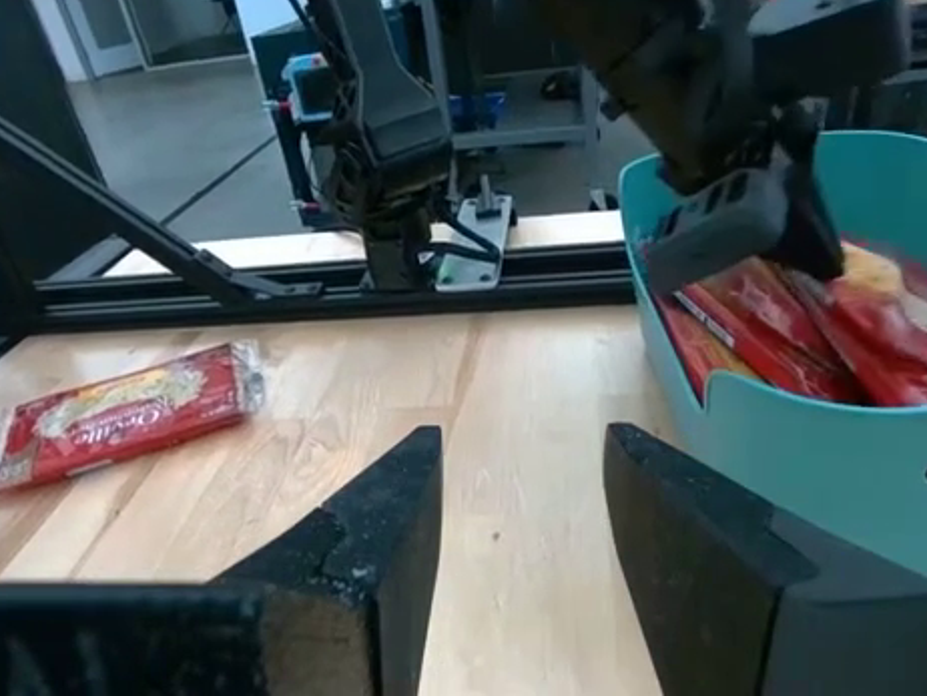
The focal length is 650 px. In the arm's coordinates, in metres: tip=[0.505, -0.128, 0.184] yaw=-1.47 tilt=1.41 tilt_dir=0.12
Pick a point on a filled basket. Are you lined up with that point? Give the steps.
Filled basket: at (799, 426)
Where the gripper would land if lowered vertically: below the picture
Error right in the picture ≈ 0.096 m
Error up in the picture ≈ 0.091 m
Picture right, in the arm's axes = (cos(yaw), sin(yaw)) = (cos(-1.47), sin(-1.47)) = (0.101, -0.995)
Picture up, in the arm's axes = (-sin(yaw), cos(yaw)) = (0.995, 0.101)
Move = error right · picture right + error up · picture up = 0.096 · (0.101, -0.995) + 0.091 · (0.995, 0.101) = (0.100, -0.086) m
Target = tip + move = (0.505, -0.128) + (0.100, -0.086) = (0.605, -0.214) m
Distance to move = √(0.100² + (-0.086)²) = 0.132 m
Lined up (within 0.02 m)? 0.132 ≥ 0.02, so no
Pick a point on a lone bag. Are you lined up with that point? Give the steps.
Lone bag: at (125, 416)
Where the gripper would land if lowered vertically: below the picture
Error right in the picture ≈ -0.261 m
Error up in the picture ≈ 0.268 m
Picture right, in the arm's axes = (cos(yaw), sin(yaw)) = (cos(-1.47), sin(-1.47)) = (0.101, -0.995)
Picture up, in the arm's axes = (-sin(yaw), cos(yaw)) = (0.995, 0.101)
Move = error right · picture right + error up · picture up = -0.261 · (0.101, -0.995) + 0.268 · (0.995, 0.101) = (0.240, 0.287) m
Target = tip + move = (0.505, -0.128) + (0.240, 0.287) = (0.745, 0.159) m
Distance to move = √(0.240² + 0.287²) = 0.374 m
Lined up (within 0.02 m)? 0.374 ≥ 0.02, so no
